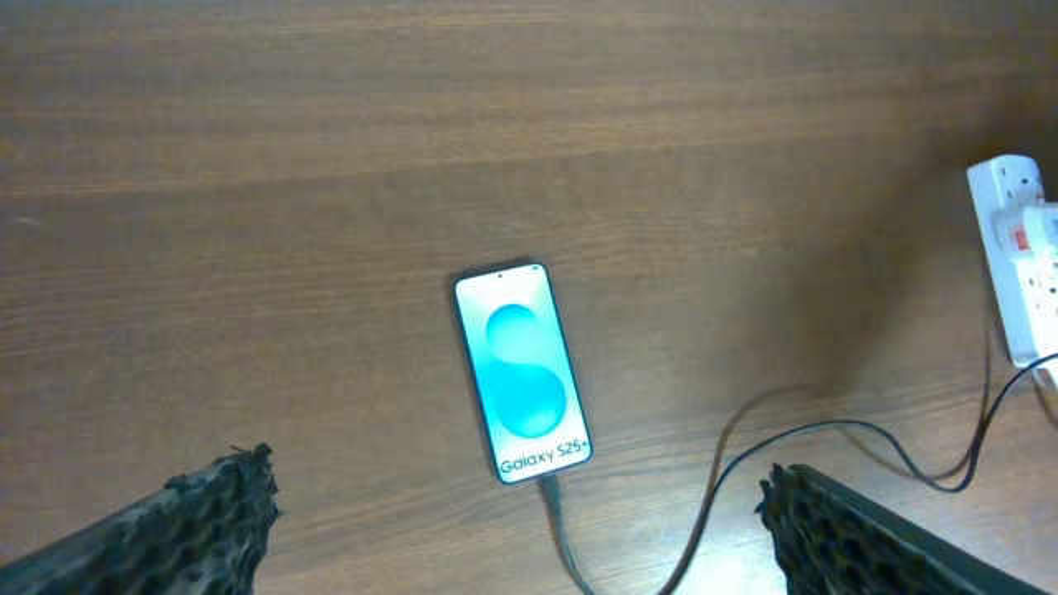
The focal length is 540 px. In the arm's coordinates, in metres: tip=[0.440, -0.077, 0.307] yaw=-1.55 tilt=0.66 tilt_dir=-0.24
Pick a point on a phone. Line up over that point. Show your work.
Phone: pixel (505, 298)
Spot straight below the gripper: (443, 417)
Error right in the picture ≈ 0.042 m
Error up in the picture ≈ 0.090 m
Picture right, in the arm's axes = (cos(yaw), sin(yaw)) = (cos(-1.55), sin(-1.55)) = (0.021, -1.000)
Picture up, in the arm's axes = (-sin(yaw), cos(yaw)) = (1.000, 0.021)
Move = error right * picture right + error up * picture up = 0.042 * (0.021, -1.000) + 0.090 * (1.000, 0.021) = (0.091, -0.040) m
New position = tip + move = (0.440, -0.077) + (0.091, -0.040) = (0.531, -0.117) m
Distance to move = sqrt(0.091^2 + (-0.040)^2) = 0.099 m
Lined up already (within 0.02 m)? 0.099 >= 0.02, so no
